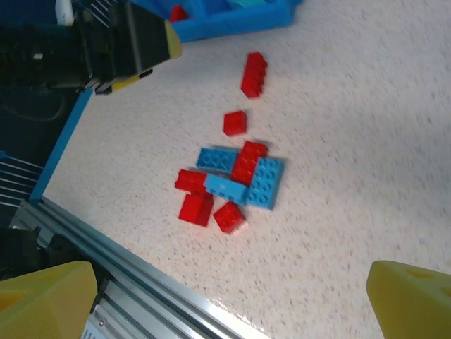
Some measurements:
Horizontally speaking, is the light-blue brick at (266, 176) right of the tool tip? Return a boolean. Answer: True
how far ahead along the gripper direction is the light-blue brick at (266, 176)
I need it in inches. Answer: 9.7 inches.
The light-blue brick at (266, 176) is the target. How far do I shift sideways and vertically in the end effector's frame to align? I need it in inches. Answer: Right by 1.9 inches, then down by 3.5 inches.
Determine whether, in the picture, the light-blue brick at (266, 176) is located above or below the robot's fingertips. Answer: Above.
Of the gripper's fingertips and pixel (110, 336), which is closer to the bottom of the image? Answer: Pixel (110, 336).
